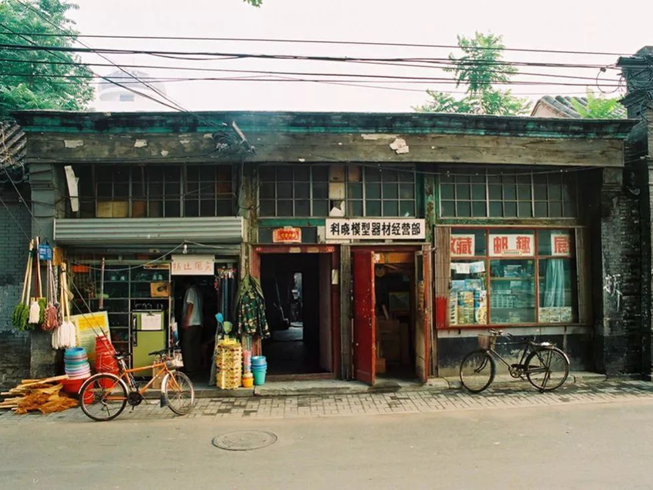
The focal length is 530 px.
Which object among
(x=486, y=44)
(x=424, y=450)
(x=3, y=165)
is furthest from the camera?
(x=486, y=44)

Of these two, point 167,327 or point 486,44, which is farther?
point 486,44

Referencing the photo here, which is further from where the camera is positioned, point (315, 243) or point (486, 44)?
point (486, 44)

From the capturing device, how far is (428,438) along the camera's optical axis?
7.14 m

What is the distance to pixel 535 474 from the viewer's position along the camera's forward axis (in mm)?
5733

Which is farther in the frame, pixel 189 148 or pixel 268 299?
pixel 268 299

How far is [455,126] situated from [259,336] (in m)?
5.55

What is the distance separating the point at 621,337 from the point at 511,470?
6.22 m

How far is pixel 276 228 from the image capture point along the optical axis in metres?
10.3

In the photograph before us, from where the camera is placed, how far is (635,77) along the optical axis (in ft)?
35.2

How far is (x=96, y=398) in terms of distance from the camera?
8.42m

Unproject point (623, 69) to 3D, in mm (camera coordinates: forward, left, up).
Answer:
(10747, -6087, 3601)

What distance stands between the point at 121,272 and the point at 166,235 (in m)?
1.36

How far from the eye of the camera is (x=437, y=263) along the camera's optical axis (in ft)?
34.5

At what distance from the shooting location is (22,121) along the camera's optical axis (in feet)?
31.3

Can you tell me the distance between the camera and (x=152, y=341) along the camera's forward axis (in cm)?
1035

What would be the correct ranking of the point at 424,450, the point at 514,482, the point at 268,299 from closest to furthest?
the point at 514,482 → the point at 424,450 → the point at 268,299

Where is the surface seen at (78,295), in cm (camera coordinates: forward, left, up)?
(1019, 474, -97)

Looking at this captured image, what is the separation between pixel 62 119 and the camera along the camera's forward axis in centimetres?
960

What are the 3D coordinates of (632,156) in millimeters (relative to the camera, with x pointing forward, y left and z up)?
(10946, -6398, 1845)

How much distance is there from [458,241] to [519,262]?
1412 mm

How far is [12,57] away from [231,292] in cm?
1492

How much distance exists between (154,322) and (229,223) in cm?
252
